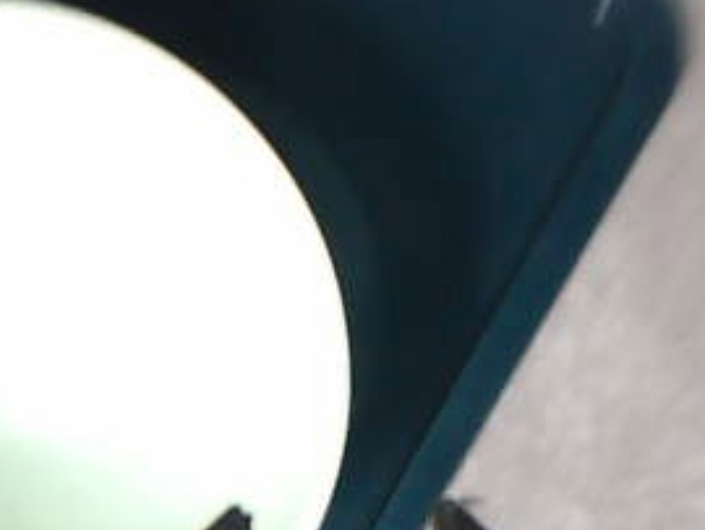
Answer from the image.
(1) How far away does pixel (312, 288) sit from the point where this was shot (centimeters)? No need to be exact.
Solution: Estimated at 21 centimeters.
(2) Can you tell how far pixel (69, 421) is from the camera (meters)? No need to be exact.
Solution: Maybe 0.27 meters.
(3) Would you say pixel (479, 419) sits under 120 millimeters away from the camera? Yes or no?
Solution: No.
